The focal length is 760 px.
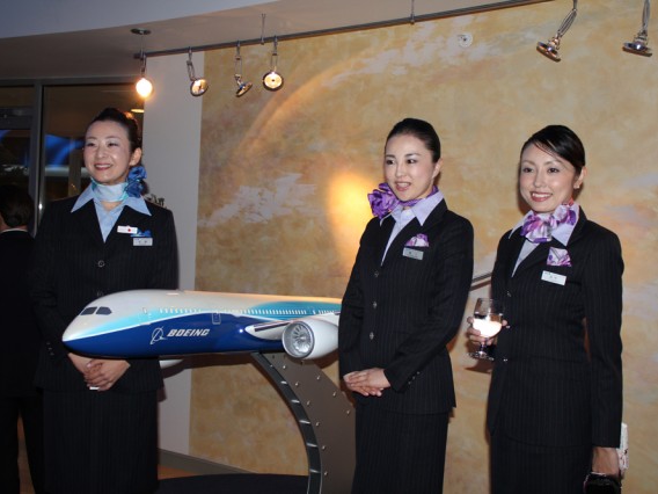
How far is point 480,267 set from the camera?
13.0 feet

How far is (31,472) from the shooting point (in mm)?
3962

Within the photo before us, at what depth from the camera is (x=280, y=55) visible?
4710 millimetres

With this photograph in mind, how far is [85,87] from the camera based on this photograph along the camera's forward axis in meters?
6.36

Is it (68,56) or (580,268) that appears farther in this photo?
(68,56)

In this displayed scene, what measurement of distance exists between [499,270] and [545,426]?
0.54m

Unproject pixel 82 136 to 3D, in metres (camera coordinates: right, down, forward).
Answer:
(-2.11, -0.95, 6.49)

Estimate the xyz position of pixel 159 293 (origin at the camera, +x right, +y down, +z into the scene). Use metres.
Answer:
(-0.62, 0.17, 2.77)

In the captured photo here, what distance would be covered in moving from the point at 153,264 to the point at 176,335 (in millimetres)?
290

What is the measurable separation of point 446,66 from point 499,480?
2374 mm

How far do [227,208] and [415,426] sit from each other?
2.72 meters

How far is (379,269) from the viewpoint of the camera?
263 centimetres

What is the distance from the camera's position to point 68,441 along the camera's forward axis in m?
2.57

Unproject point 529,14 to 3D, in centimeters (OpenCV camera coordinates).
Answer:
(100, -115, 380)

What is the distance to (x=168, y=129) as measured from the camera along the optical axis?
5.18 metres

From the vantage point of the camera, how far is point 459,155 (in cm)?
401

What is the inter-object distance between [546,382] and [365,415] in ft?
2.08

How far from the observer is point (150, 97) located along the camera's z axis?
5238 mm

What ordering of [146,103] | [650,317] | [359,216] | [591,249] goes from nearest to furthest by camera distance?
[591,249], [650,317], [359,216], [146,103]

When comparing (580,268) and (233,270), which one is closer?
(580,268)

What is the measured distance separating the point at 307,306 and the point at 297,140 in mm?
1493

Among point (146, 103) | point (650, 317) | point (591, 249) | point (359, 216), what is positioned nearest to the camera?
point (591, 249)

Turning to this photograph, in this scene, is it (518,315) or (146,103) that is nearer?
(518,315)
